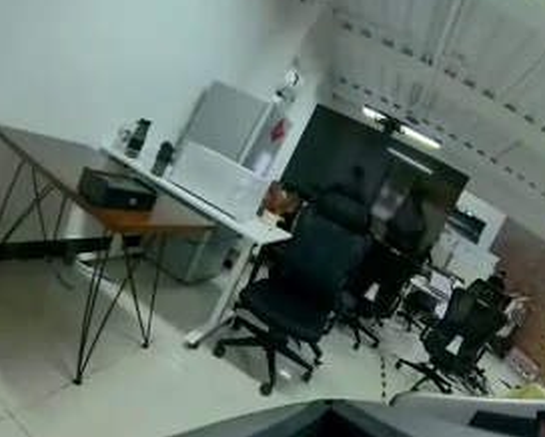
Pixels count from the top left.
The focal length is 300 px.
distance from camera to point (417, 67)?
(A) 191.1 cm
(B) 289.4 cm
B
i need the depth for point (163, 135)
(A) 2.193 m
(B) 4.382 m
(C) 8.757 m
A
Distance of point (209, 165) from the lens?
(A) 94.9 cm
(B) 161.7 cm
B
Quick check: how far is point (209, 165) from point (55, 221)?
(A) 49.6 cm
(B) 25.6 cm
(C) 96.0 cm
C
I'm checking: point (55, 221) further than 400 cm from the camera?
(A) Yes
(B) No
B
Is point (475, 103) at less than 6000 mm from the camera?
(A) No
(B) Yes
B
